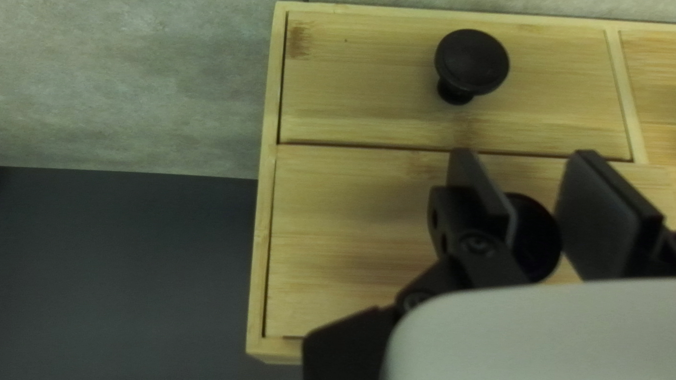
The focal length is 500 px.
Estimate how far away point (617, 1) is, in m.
0.24
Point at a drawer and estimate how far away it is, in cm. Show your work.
Position in the image: (360, 99)
Edges: (283, 73), (616, 89)
Size in the image = sqrt((616 - 283)^2 + (89 - 73)^2) = 333 px
True size: about 15.3 cm
Depth = focal length * true size / size in the image = 500 * 15.3 / 333 = 23.0 cm
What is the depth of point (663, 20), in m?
0.25
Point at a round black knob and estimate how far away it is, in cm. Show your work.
Position in the image: (470, 53)
Edges: (436, 69), (509, 62)
Size in the image = sqrt((509 - 436)^2 + (69 - 62)^2) = 73 px
True size: about 3.0 cm
Depth = focal length * true size / size in the image = 500 * 3.0 / 73 = 20.5 cm
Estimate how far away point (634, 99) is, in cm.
23.1
